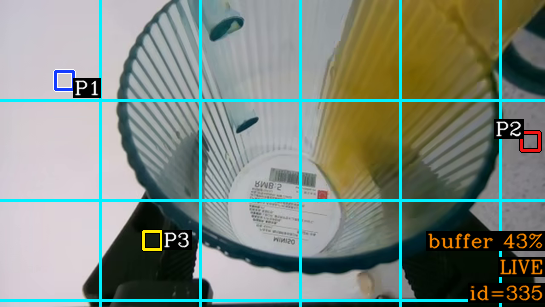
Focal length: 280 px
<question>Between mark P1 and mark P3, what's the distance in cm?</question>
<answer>Roughly 27.8 cm.</answer>
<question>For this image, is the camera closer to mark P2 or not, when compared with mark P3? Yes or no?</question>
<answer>No.</answer>
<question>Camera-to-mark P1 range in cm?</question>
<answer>It's 27.5 cm away.</answer>
